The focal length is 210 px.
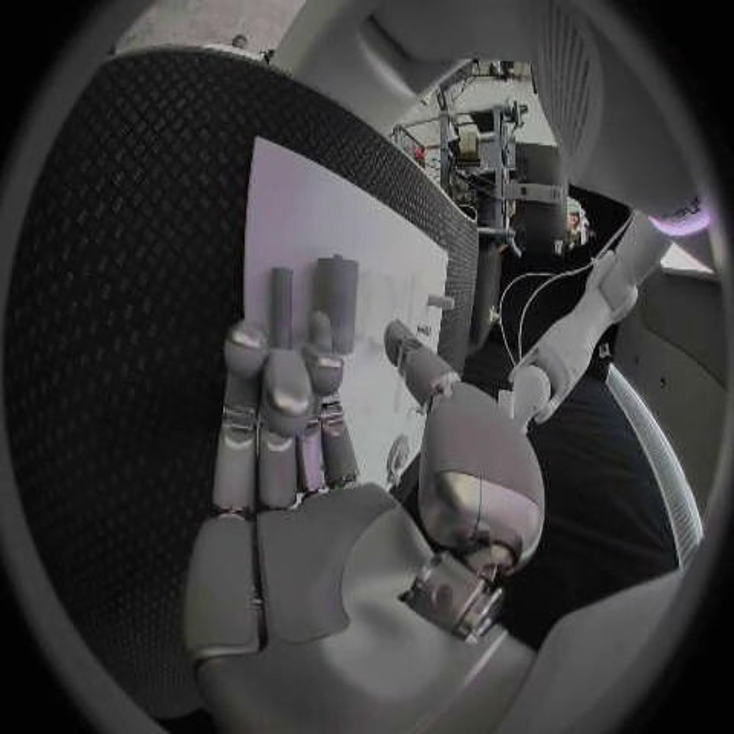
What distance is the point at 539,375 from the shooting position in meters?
0.330

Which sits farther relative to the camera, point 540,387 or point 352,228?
point 540,387

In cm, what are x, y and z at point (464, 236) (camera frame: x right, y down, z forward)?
(26.1, -26.7, 44.9)

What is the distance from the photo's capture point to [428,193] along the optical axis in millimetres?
280

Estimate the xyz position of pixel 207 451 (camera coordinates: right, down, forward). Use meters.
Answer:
(-0.112, 0.049, 0.118)

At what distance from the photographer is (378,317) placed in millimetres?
227

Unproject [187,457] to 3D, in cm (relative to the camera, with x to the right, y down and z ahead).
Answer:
(-12.2, 5.1, 10.6)

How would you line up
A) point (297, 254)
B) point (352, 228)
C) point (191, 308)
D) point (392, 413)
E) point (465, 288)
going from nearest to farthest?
point (191, 308), point (297, 254), point (352, 228), point (392, 413), point (465, 288)

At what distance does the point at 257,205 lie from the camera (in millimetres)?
109

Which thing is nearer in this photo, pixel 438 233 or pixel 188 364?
pixel 188 364

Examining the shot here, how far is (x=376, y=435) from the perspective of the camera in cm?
28.9

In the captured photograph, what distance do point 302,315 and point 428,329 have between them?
0.201 metres

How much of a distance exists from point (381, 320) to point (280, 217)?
0.468ft

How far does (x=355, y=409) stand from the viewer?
0.772 ft

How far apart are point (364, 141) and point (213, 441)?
25.7 cm

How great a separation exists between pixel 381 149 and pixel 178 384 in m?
0.262

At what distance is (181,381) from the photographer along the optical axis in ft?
0.324

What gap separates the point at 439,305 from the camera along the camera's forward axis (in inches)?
11.91

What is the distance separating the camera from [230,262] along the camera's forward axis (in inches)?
4.27

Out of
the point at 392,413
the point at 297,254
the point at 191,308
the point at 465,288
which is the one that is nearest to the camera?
the point at 191,308

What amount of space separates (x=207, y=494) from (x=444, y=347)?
471 mm

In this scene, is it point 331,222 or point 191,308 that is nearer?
point 191,308

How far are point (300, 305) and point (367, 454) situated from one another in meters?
0.196
